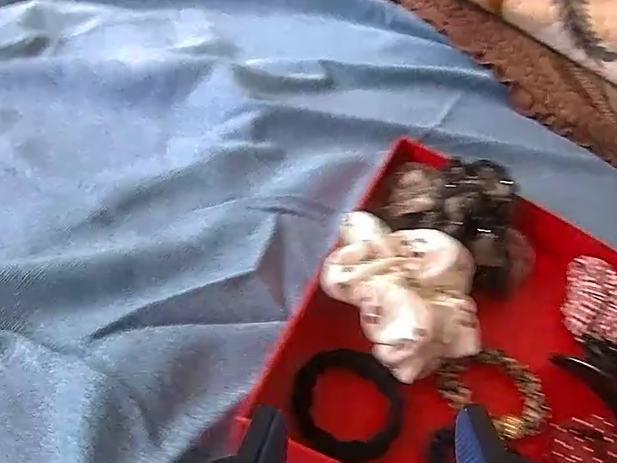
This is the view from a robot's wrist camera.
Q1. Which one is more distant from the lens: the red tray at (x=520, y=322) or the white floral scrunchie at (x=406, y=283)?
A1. red tray

